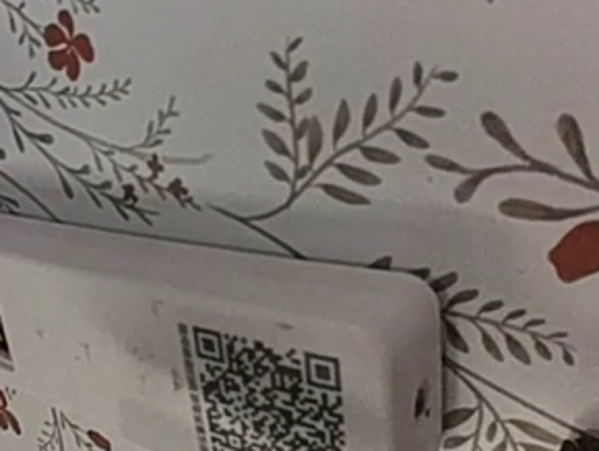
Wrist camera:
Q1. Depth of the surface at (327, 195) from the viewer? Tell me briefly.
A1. Relative to the camera, the surface at (327, 195) sits at a depth of 0.111 metres.

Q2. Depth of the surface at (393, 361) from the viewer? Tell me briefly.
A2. Relative to the camera, the surface at (393, 361) sits at a depth of 0.091 metres.

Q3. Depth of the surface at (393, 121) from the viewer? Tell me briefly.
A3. Relative to the camera, the surface at (393, 121) sits at a depth of 0.101 metres.

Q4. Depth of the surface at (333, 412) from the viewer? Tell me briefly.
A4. Relative to the camera, the surface at (333, 412) sits at a depth of 0.097 metres.

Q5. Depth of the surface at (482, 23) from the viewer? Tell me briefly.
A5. Relative to the camera, the surface at (482, 23) sits at a depth of 0.089 metres.

